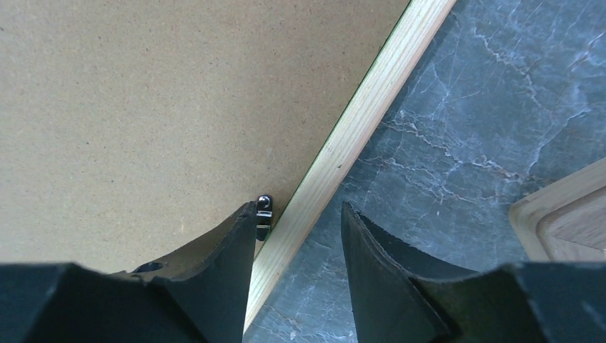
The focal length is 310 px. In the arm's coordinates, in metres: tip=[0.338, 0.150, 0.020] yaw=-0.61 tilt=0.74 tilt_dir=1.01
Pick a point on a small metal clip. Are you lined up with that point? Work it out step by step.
Small metal clip: at (264, 201)
Spot straight below the gripper: (299, 208)
Offset right in the picture: about -0.018 m
Offset up in the picture: about 0.002 m
Picture right, in the arm's axes = (cos(yaw), sin(yaw)) = (cos(-0.61), sin(-0.61)) = (0.820, -0.573)
Picture up, in the arm's axes = (-sin(yaw), cos(yaw)) = (0.573, 0.820)
Move = offset right * picture right + offset up * picture up = -0.018 * (0.820, -0.573) + 0.002 * (0.573, 0.820) = (-0.014, 0.012) m
Target = tip + move = (0.338, 0.150) + (-0.014, 0.012) = (0.324, 0.162) m
Distance to move = sqrt((-0.014)^2 + 0.012^2) = 0.018 m
Lined up (within 0.02 m)? 0.018 < 0.02, so yes
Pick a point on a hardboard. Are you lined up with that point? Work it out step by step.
Hardboard: at (175, 99)
Spot straight below the gripper: (299, 208)
Offset right in the picture: about -0.060 m
Offset up in the picture: about 0.052 m
Picture right, in the arm's axes = (cos(yaw), sin(yaw)) = (cos(-0.61), sin(-0.61)) = (0.820, -0.573)
Picture up, in the arm's axes = (-sin(yaw), cos(yaw)) = (0.573, 0.820)
Move = offset right * picture right + offset up * picture up = -0.060 * (0.820, -0.573) + 0.052 * (0.573, 0.820) = (-0.019, 0.077) m
Target = tip + move = (0.338, 0.150) + (-0.019, 0.077) = (0.319, 0.227) m
Distance to move = sqrt((-0.019)^2 + 0.077^2) = 0.079 m
Lined up (within 0.02 m)? 0.079 >= 0.02, so no
